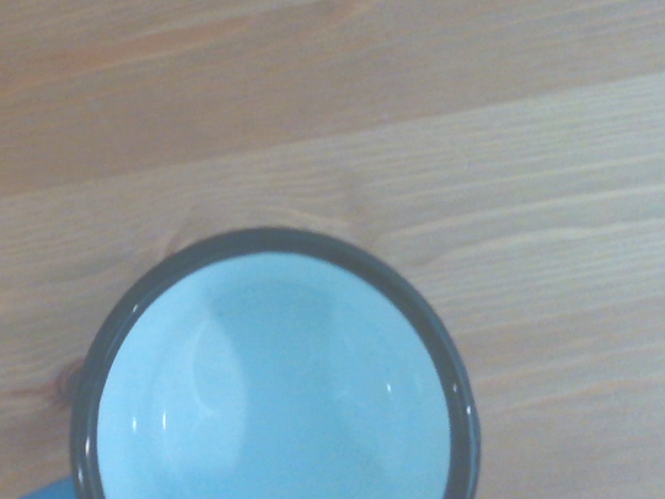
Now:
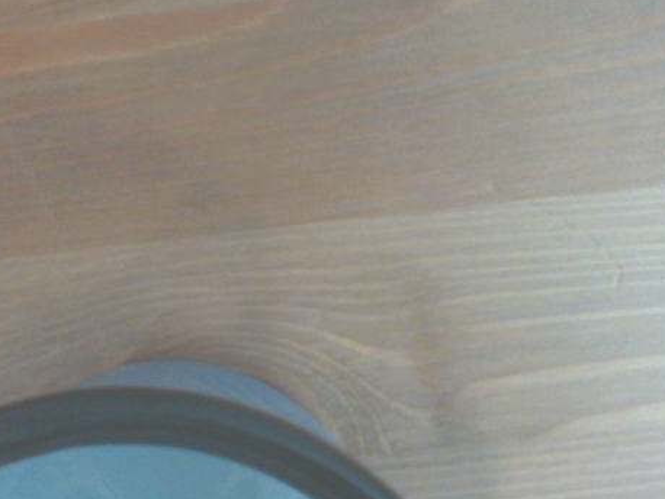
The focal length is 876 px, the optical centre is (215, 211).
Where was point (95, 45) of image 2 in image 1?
[145, 50]
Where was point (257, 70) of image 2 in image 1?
[242, 57]
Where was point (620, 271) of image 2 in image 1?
[468, 160]
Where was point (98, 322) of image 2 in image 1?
[155, 212]
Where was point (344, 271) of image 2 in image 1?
[302, 172]
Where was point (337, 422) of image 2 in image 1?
hidden
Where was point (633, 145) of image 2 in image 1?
[471, 85]
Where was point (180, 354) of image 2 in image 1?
[206, 228]
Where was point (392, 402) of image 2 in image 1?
hidden
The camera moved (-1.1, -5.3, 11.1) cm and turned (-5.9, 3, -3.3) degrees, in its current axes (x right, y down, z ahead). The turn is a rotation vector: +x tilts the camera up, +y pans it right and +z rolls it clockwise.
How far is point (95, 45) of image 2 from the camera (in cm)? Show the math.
In image 1: (145, 50)
Lens distortion: small
With the camera's turn undone = (145, 50) rotated by (5.9, -3, 3.3) degrees = (109, -52)
Shift in y = -52 - 45 = -97 px
Pixels from centre = -52 - 211 = -263 px
Depth = (focal length * move down - pixels from centre * move ahead) / shift = (876 * (-5.3) - (-263) * 11.1) / (-97) = (-4642.8 - (-2919.3)) / (-97) = -1723.5 / (-97) = 17.8 cm
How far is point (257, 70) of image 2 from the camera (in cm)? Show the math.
In image 1: (242, 57)
Lens distortion: small
With the camera's turn undone = (242, 57) rotated by (5.9, -3, 3.3) degrees = (208, -37)
Shift in y = -37 - 70 = -107 px
Pixels from centre = -37 - 211 = -248 px
Depth = (focal length * move down - pixels from centre * move ahead) / shift = (876 * (-5.3) - (-248) * 11.1) / (-107) = (-4642.8 - (-2752.8)) / (-107) = -1890 / (-107) = 17.7 cm
